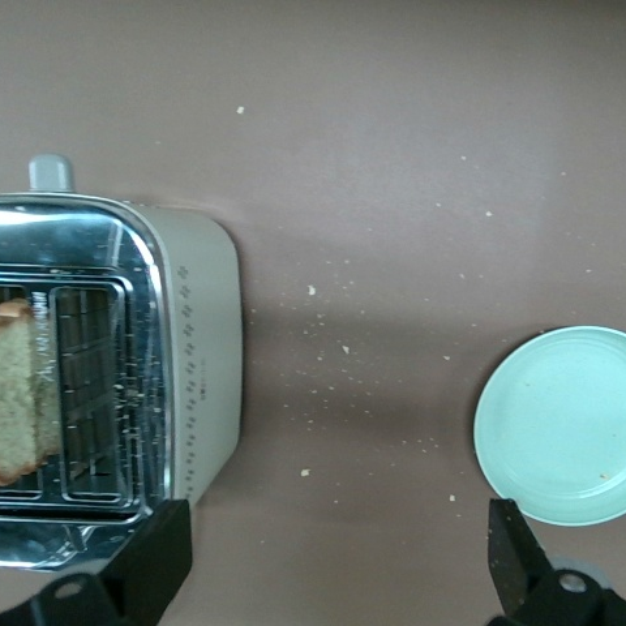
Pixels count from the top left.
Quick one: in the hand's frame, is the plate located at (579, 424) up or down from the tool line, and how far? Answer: down 71 millimeters
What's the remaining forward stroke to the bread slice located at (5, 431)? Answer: approximately 126 millimeters
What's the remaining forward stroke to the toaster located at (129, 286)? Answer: approximately 145 millimeters
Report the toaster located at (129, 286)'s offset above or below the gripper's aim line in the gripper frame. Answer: up 69 millimeters
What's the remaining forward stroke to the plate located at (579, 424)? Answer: approximately 326 millimeters
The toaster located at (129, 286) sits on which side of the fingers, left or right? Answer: left
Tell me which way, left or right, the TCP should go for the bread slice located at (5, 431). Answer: left
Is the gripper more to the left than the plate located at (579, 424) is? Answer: yep
